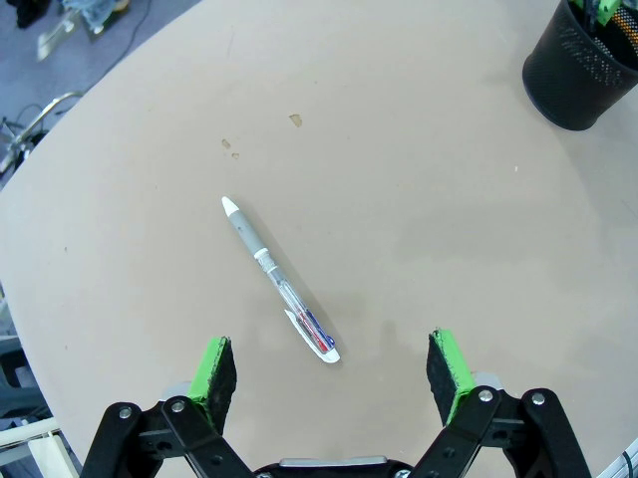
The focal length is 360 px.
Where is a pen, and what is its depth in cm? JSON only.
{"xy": [300, 314], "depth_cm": 24.0}
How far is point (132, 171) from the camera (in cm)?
27.9
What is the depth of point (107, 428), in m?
0.08
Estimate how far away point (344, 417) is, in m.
0.23
